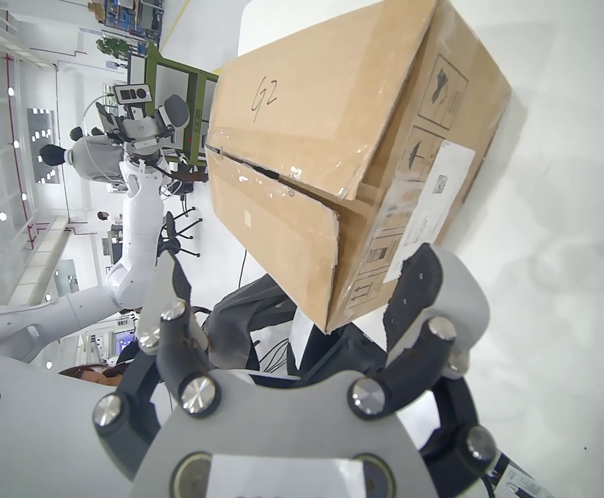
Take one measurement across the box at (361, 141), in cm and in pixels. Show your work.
Physical span: about 26.3 cm
Endpoints: (274, 42), (442, 234)
Span in pixels = sqrt((442 - 274)^2 + (234 - 42)^2) = 255 px
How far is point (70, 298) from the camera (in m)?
0.509
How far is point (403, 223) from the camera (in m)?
0.182
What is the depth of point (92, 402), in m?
0.350
